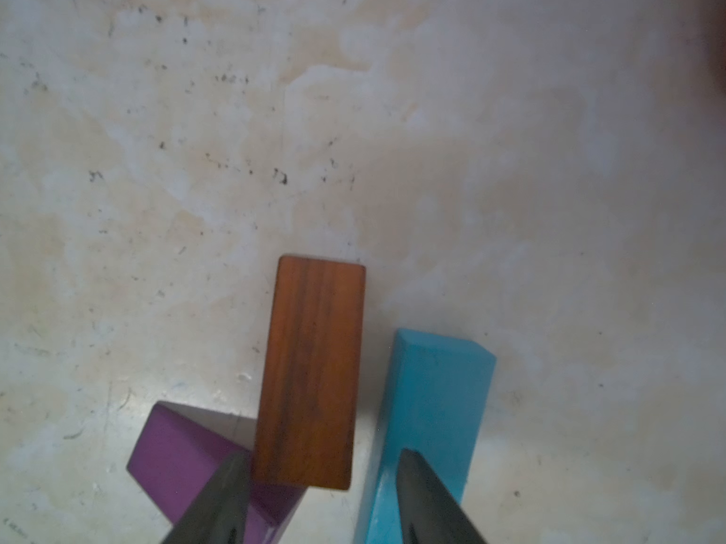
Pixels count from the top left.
Question: What is the full left/right, up/down, forward/back move of the jaws toward the brown block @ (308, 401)? Measure in inches.
Answer: left 0.2 inches; up 0.6 inches; forward 0.2 inches

